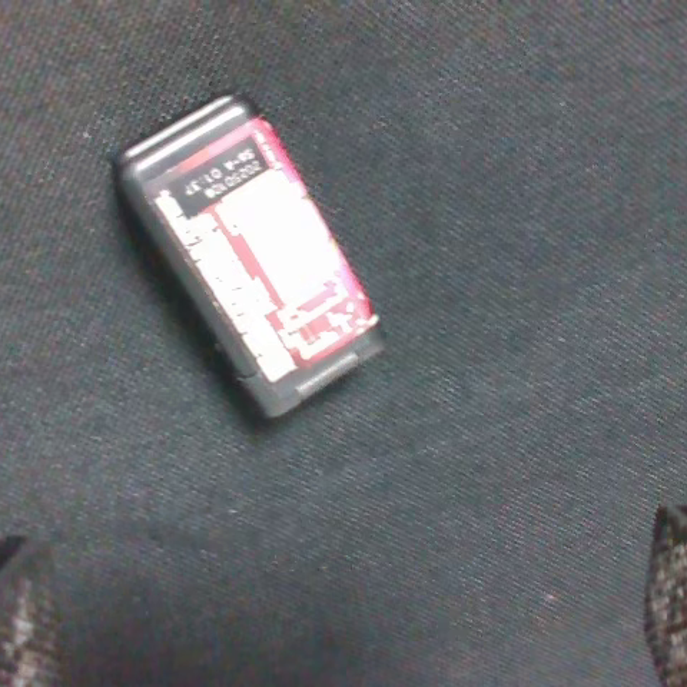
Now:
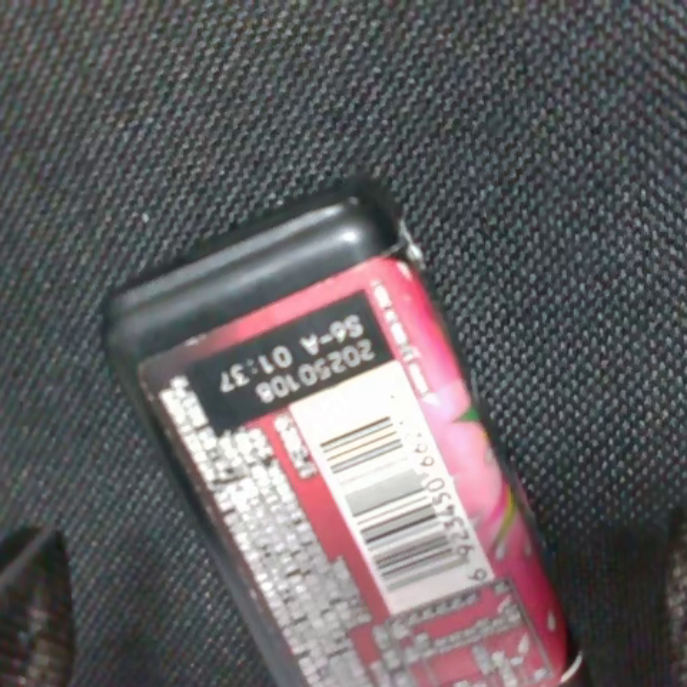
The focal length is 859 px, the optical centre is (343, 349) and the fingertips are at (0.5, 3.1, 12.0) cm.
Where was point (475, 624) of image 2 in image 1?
[326, 300]
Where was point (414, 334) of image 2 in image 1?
[278, 156]
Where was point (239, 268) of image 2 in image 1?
[187, 130]
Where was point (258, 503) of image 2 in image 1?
[212, 253]
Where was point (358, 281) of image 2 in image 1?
[248, 131]
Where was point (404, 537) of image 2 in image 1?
[287, 263]
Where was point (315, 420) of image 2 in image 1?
[236, 204]
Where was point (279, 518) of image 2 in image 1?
[224, 261]
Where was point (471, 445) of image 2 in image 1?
[311, 211]
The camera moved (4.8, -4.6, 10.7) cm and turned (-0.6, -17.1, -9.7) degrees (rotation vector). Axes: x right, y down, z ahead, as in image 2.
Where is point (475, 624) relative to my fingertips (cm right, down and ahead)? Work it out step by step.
Match in image 1: (326, 300)
Lens distortion: small
With the camera's turn undone = (326, 300) rotated by (0.6, 17.1, 9.7) degrees = (597, 309)
Disparity in y = 309 - 624 = -315 px
Pixels from centre = 309 - 349 = -40 px
Depth = (focal length * move down - pixels from centre * move ahead) / disparity = (859 * (-4.6) - (-40) * 10.7) / (-315) = (-3951.4 - (-428)) / (-315) = -3523.4 / (-315) = 11.2 cm
Right of the camera = (x - centre x) * depth / focal length = (475 - 343) * 11.2 / 859 = 1.7 cm
Down from the camera = (y - centre y) * depth / focal length = (624 - 349) * 11.2 / 859 = 3.6 cm
Offset = (right, down, depth) - fingertips = (1.7, 3.6, 11.2) - (0.5, 3.1, 12.0) = (1.2, 0.5, -0.8) cm
Between the fingers? yes
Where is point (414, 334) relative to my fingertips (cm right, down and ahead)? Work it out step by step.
Match in image 1: (278, 156)
Lens distortion: small
With the camera's turn undone = (278, 156) rotated by (0.6, 17.1, 9.7) degrees = (573, 155)
Disparity in y = 155 - 334 = -179 px
Pixels from centre = 155 - 349 = -194 px
Depth = (focal length * move down - pixels from centre * move ahead) / disparity = (859 * (-4.6) - (-194) * 10.7) / (-179) = (-3951.4 - (-2075.8)) / (-179) = -1875.6 / (-179) = 10.5 cm
Right of the camera = (x - centre x) * depth / focal length = (414 - 343) * 10.5 / 859 = 0.9 cm
Down from the camera = (y - centre y) * depth / focal length = (334 - 349) * 10.5 / 859 = -0.2 cm
Offset = (right, down, depth) - fingertips = (0.9, -0.2, 10.5) - (0.5, 3.1, 12.0) = (0.4, -3.3, -1.5) cm
Between the fingers? no
